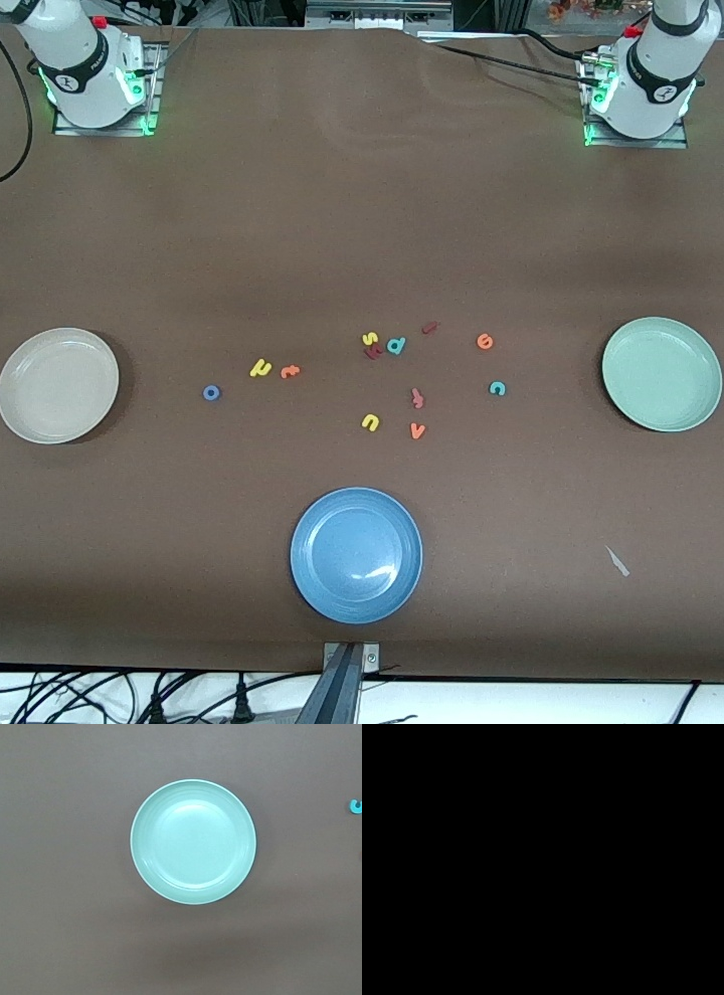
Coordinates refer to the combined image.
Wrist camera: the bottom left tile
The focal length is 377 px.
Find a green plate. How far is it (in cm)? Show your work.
Location: (193, 842)
Edge pixels: (130, 842), (256, 842)
Span in the image = 256 - 130 = 126 px
Physical span ≈ 19.9 cm
Distance from the camera = focal length × physical span / span in the image = 377 × 19.9 / 126 = 59.5 cm
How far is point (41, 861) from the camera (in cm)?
61.9
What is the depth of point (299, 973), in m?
0.654
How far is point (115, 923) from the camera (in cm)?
63.8
